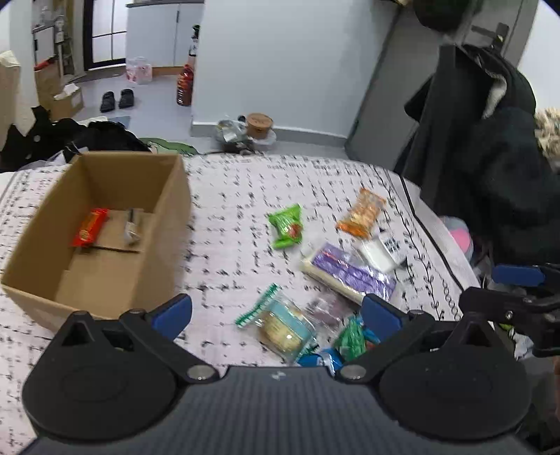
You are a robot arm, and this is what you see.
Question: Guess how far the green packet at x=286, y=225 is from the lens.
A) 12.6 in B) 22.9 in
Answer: A

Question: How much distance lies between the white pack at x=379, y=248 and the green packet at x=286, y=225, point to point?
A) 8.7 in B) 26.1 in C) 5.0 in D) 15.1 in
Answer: C

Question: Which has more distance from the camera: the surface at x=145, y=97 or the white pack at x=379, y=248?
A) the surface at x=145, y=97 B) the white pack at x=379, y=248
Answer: A

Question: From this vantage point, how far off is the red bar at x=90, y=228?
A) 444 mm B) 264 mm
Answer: B

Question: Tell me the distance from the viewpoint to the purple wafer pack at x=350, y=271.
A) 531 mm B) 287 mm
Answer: B

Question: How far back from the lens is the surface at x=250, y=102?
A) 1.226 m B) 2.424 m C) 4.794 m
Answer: A

